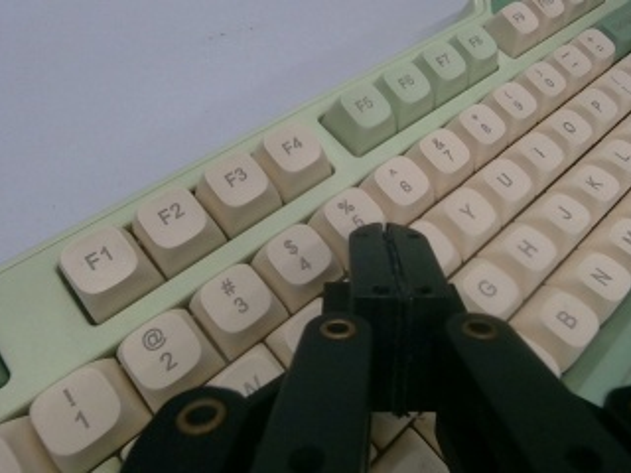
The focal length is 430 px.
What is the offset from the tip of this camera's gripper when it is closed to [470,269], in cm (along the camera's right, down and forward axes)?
(2.6, 0.1, 0.1)

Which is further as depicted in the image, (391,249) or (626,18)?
(626,18)

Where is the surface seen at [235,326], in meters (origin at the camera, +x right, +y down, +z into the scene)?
(-0.018, 0.021, 0.099)

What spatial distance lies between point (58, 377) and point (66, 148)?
0.343ft

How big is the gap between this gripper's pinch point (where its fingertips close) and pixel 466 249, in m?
0.027

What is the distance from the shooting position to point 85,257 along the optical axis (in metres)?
0.102

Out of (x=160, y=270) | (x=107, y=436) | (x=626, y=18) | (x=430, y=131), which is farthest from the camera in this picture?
(x=626, y=18)

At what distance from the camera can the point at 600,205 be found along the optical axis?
0.127 meters

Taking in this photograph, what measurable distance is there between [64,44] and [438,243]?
19.4 cm

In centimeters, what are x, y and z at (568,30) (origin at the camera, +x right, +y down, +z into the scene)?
(10.7, -8.7, 17.4)

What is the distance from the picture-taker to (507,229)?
0.122 m

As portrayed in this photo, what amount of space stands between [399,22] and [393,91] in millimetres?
110

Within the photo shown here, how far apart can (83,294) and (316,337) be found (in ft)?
0.203

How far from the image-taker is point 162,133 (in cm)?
17.5

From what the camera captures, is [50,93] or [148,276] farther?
[50,93]

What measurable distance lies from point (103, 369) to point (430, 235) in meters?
0.085

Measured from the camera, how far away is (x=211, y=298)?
10.1 cm

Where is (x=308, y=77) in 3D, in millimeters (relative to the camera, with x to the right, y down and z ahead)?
(-3, -73, 196)

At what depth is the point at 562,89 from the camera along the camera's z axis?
0.149 meters

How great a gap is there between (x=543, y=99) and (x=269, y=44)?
0.419ft

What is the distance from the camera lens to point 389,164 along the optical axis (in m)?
0.124

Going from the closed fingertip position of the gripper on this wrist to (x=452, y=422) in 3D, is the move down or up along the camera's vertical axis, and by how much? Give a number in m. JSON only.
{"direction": "down", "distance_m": 0.023}

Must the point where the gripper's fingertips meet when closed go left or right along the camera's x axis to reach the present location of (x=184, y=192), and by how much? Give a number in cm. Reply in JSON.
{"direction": "left", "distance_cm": 4.9}

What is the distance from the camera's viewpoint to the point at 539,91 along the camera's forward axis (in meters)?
0.147

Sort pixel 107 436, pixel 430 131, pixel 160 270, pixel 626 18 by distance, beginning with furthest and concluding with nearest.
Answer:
pixel 626 18 → pixel 430 131 → pixel 160 270 → pixel 107 436

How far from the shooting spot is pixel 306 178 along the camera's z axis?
0.124m

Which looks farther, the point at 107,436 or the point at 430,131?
the point at 430,131
